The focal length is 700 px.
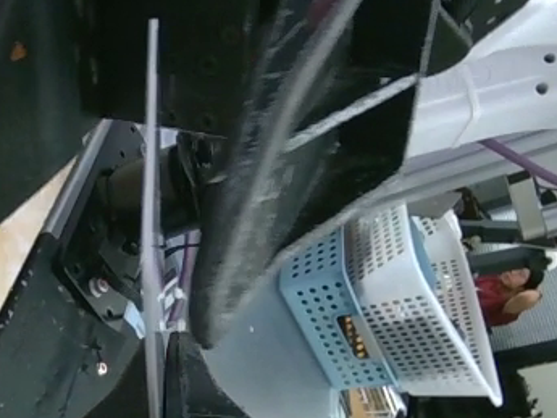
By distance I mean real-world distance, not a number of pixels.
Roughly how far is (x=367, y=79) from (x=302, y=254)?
28.37 inches

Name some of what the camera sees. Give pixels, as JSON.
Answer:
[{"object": "thin pale card", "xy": [150, 226]}]

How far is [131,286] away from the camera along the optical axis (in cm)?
48.4

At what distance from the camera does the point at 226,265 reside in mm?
116

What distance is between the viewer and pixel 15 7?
0.135m

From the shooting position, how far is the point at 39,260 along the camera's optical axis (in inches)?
16.01

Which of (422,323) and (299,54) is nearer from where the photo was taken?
(299,54)

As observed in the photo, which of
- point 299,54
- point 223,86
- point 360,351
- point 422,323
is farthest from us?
point 360,351

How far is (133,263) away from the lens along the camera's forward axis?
49.6cm

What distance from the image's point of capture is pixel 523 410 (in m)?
6.213

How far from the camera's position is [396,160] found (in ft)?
0.553

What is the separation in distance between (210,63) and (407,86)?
0.048 metres

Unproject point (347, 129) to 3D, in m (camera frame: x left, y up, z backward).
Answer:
(-0.015, 0.018, -0.166)

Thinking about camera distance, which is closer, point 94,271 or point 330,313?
point 94,271

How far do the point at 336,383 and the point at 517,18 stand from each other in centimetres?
67.9

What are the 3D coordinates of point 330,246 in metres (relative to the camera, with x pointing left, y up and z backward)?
(-0.058, -0.046, -0.855)

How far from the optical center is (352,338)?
86.6cm

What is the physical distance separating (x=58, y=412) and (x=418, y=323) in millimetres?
527
